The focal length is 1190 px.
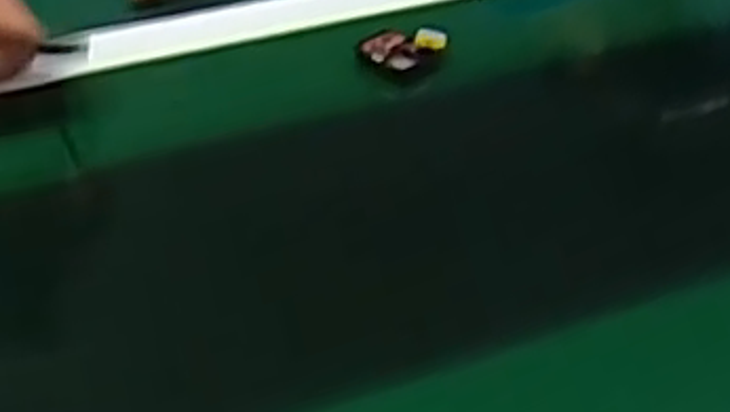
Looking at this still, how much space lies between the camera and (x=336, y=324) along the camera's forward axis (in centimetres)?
151.4

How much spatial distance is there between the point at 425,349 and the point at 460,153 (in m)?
0.255

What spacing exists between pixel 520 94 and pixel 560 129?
66mm

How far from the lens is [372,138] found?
144.7cm

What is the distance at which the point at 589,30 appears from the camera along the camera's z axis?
4.548 ft

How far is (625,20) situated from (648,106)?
11.2cm

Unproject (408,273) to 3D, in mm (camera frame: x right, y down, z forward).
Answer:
(55, 84, 1488)

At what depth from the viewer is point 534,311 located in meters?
1.469

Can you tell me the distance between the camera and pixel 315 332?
150.4 centimetres

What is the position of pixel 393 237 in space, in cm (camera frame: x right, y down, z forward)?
(3.6, 3.9, 147.5)

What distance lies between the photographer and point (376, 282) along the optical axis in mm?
1494

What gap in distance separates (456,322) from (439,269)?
0.070 m

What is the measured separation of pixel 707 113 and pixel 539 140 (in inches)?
8.05

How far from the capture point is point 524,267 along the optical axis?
4.824 ft

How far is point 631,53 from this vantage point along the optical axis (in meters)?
1.394

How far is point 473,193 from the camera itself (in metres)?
1.456

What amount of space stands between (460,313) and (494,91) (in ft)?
0.921

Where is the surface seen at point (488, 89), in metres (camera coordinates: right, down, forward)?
(0.148, -0.139, 1.420)
